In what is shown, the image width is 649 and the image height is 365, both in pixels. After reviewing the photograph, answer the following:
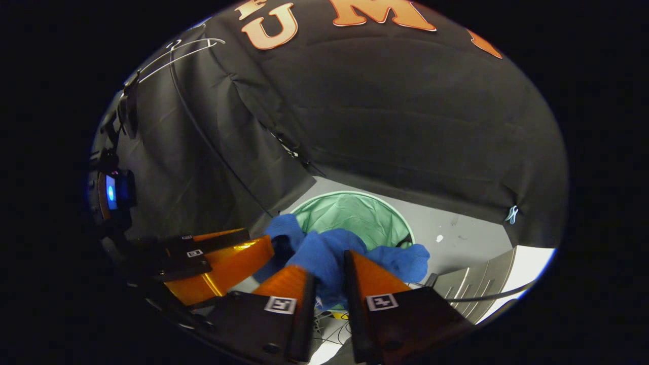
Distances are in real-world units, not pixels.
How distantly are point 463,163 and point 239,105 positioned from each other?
52.06 inches

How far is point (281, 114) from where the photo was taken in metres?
0.871

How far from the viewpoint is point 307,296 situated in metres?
0.080

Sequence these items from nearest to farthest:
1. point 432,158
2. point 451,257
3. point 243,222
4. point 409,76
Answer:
1. point 409,76
2. point 432,158
3. point 451,257
4. point 243,222

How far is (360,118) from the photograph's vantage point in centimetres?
68.7

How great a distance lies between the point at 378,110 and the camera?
60.7 centimetres

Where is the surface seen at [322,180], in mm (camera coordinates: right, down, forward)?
(-32, -55, 1334)

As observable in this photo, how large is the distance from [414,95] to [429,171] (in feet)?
1.596

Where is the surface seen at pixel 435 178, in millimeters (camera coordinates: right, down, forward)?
(625, -51, 783)

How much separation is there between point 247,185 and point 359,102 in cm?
90.2

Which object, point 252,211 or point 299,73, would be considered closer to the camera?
point 299,73

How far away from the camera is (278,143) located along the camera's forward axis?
107.3cm

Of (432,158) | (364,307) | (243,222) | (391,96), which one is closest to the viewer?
(364,307)

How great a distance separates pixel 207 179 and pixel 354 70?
3.361ft

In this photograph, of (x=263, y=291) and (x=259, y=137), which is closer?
(x=263, y=291)

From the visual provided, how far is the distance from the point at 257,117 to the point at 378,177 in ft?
2.995

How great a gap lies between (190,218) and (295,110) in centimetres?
101.2

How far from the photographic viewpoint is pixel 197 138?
0.616m

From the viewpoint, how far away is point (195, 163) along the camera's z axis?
0.721 m

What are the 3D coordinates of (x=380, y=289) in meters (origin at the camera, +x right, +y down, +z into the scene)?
(0.035, 0.076, 0.082)

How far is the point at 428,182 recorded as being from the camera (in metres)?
0.835

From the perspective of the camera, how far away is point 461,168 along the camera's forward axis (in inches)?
24.38

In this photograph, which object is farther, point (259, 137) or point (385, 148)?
point (259, 137)
